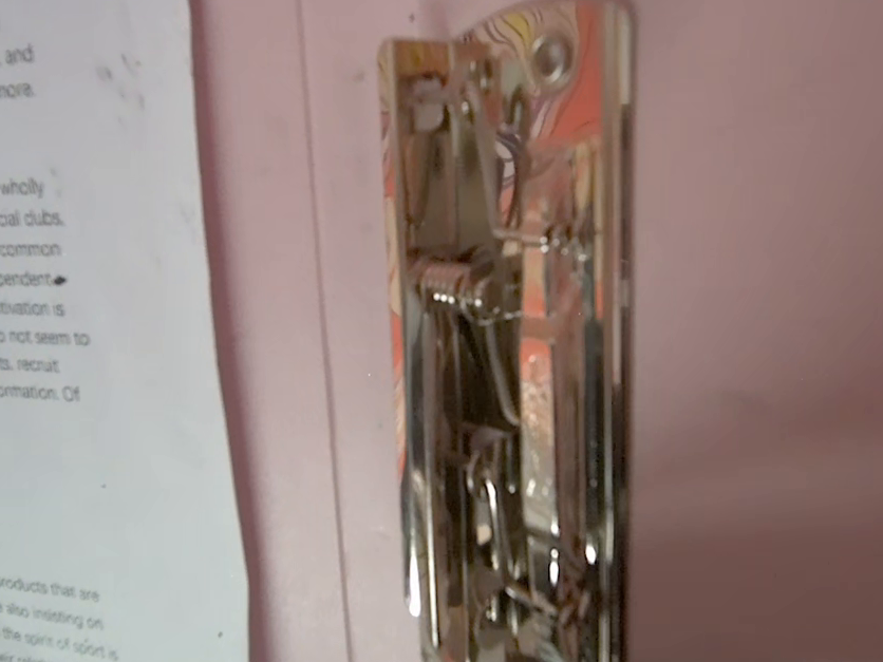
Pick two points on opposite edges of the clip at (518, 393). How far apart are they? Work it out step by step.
Physical size ≈ 3.2 cm
Endpoints: (396, 393), (626, 393)
Size in the image = 626 - 396 = 230 px
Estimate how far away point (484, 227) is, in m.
0.093
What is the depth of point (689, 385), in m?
0.084
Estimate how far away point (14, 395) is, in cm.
13.9
